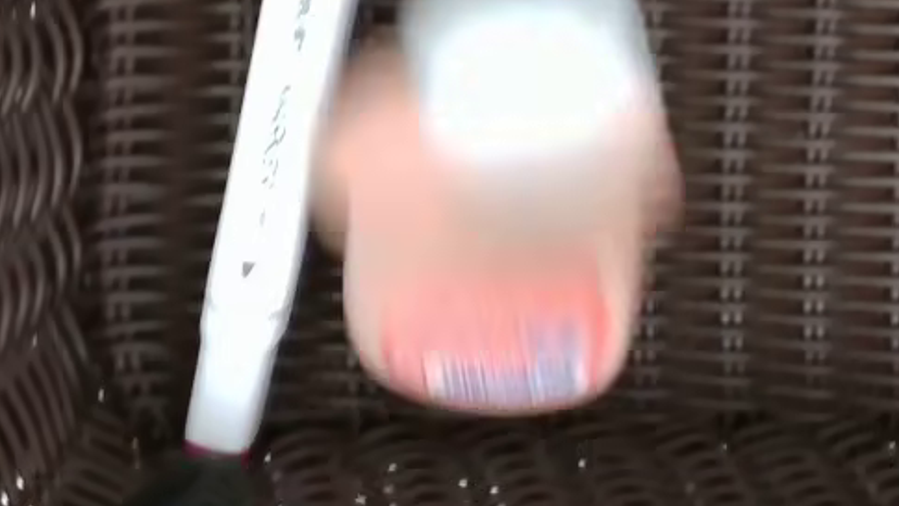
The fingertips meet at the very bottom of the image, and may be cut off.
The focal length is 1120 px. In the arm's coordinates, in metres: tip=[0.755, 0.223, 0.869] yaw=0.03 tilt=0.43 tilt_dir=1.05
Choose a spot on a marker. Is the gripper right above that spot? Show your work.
Marker: at (295, 110)
Where the gripper would land: (442, 340)
Offset right in the picture: about -0.028 m
Offset up in the picture: about 0.046 m
Picture right, in the arm's axes = (cos(yaw), sin(yaw)) = (cos(0.03), sin(0.03)) = (1.000, 0.030)
Picture up, in the arm's axes = (-sin(yaw), cos(yaw)) = (-0.030, 1.000)
Move = offset right * picture right + offset up * picture up = -0.028 * (1.000, 0.030) + 0.046 * (-0.030, 1.000) = (-0.029, 0.045) m
New position = tip + move = (0.755, 0.223) + (-0.029, 0.045) = (0.726, 0.268) m
Length of the move = sqrt((-0.029)^2 + 0.045^2) = 0.054 m
Lined up (within 0.02 m)? 0.054 >= 0.02, so no
